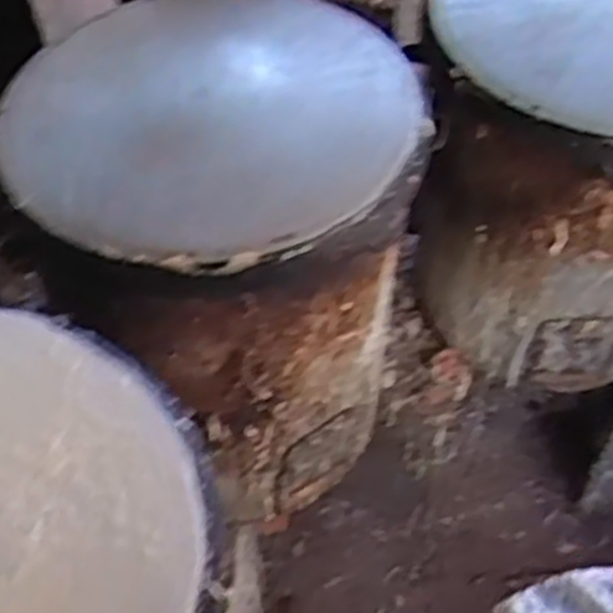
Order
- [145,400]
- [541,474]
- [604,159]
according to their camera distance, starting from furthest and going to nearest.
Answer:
[541,474] → [604,159] → [145,400]

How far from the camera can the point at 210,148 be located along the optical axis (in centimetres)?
81.4

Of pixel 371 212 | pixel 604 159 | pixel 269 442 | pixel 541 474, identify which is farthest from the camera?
pixel 541 474

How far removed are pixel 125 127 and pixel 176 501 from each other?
0.364 meters

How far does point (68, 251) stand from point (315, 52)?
1.007 ft

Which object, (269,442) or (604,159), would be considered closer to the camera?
(604,159)

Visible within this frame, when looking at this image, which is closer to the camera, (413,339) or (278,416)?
(278,416)

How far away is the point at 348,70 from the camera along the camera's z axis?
87.2cm

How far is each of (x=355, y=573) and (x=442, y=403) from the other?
1.350 ft

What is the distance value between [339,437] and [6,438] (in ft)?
1.611

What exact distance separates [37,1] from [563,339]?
0.931 m

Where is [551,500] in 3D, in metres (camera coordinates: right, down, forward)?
(0.397, 0.314, 1.534)

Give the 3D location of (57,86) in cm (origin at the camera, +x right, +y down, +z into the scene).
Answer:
(-22.8, -20.2, 85.2)

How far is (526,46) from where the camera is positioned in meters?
0.902

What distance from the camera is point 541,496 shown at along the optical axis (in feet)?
5.048

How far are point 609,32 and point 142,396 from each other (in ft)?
1.945

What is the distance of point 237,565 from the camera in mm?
1133

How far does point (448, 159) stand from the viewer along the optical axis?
1008 millimetres

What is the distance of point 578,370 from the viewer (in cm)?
119.5

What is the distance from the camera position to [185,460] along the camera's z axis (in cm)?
63.1

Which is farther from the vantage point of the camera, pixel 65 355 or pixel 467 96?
pixel 467 96

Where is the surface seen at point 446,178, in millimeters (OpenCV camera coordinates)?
(154, -142, 1036)

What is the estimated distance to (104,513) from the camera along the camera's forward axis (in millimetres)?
610
